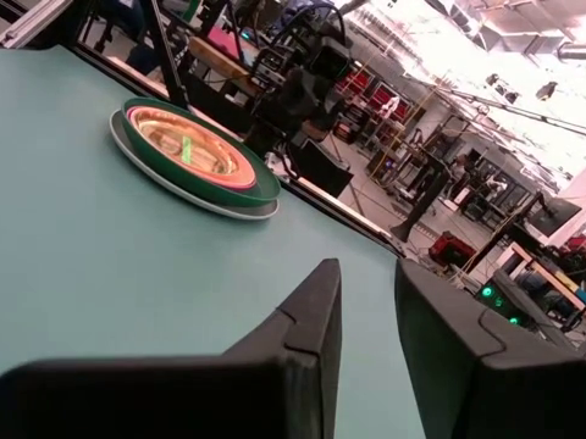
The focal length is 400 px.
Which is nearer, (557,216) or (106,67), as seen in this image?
(106,67)

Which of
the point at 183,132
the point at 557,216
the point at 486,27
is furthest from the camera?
the point at 486,27

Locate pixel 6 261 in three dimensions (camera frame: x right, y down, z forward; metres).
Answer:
(-0.196, 0.029, 0.288)

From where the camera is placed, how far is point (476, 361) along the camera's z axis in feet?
0.19

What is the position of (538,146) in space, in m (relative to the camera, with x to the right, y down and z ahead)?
(2.886, -0.854, 4.399)

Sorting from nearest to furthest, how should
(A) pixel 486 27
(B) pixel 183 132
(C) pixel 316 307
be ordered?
(C) pixel 316 307
(B) pixel 183 132
(A) pixel 486 27

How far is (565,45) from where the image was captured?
4.00m

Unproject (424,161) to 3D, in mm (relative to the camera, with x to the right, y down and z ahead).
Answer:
(1651, -729, 4855)

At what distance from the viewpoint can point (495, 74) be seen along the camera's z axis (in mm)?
4482

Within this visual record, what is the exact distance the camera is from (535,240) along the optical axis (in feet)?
12.47

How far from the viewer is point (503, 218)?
178.52 inches

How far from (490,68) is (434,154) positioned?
117.3cm

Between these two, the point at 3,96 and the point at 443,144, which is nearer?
the point at 3,96

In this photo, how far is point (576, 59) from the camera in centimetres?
393.8

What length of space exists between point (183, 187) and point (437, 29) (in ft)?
16.19

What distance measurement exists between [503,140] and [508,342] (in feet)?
17.15

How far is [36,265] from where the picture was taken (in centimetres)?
29.9

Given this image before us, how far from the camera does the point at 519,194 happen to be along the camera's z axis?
4506mm

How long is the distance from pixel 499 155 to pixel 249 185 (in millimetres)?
4822

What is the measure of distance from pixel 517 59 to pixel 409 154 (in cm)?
162.2

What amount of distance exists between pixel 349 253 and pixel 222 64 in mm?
1614

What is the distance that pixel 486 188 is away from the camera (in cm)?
466.9

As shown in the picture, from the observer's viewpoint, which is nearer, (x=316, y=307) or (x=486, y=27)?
(x=316, y=307)
